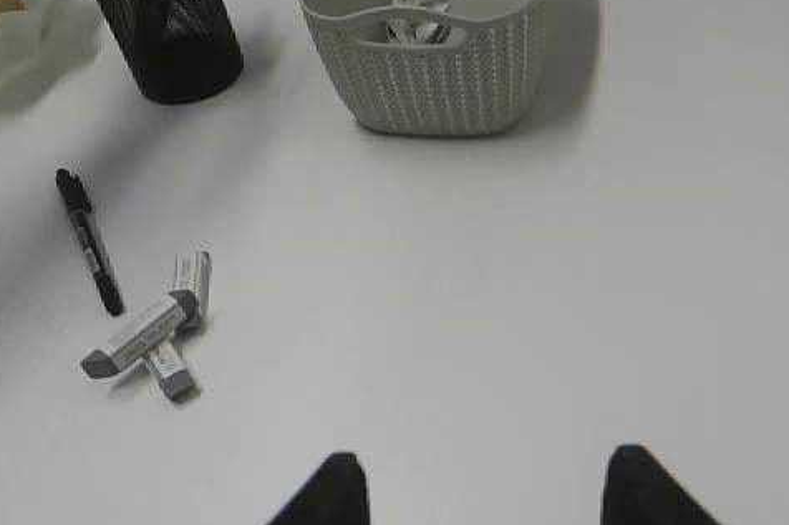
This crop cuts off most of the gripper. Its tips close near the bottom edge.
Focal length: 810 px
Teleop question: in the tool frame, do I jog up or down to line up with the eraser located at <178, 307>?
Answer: Down.
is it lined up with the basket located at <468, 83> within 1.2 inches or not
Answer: Yes.
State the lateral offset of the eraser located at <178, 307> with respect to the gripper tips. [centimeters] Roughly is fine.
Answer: 16 centimeters to the left.
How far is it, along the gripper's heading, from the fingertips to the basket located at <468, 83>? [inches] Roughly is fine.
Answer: ~16 inches.
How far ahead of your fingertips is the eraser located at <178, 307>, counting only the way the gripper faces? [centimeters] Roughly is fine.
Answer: ~30 centimeters.
